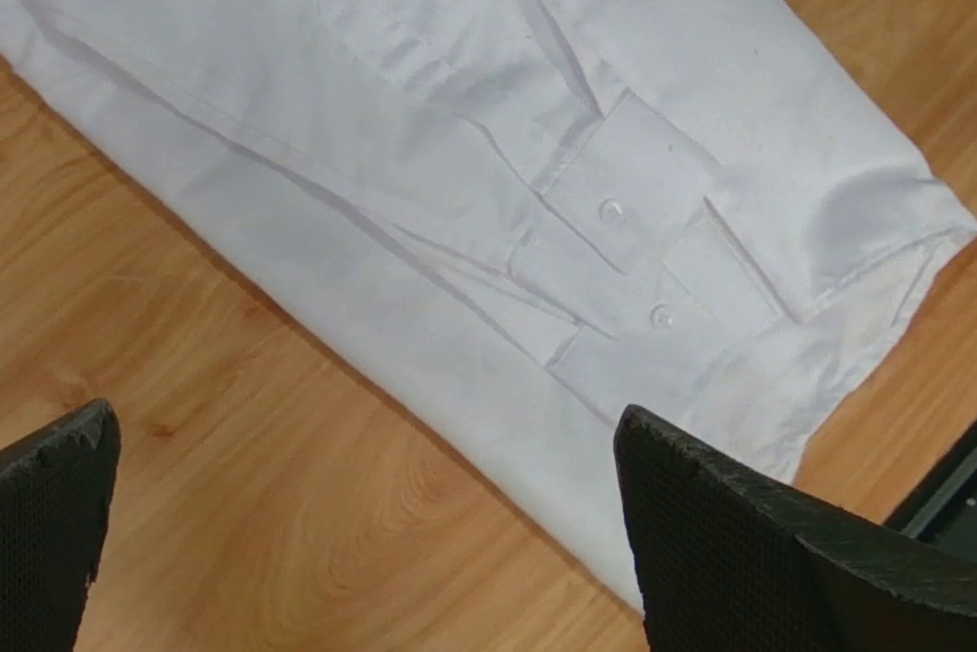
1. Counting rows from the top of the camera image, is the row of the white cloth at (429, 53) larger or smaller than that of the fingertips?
smaller
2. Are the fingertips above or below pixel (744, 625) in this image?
above
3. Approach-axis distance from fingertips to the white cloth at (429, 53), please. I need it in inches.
approximately 9.8 inches
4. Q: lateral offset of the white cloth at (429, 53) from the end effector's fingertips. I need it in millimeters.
right by 25 millimeters
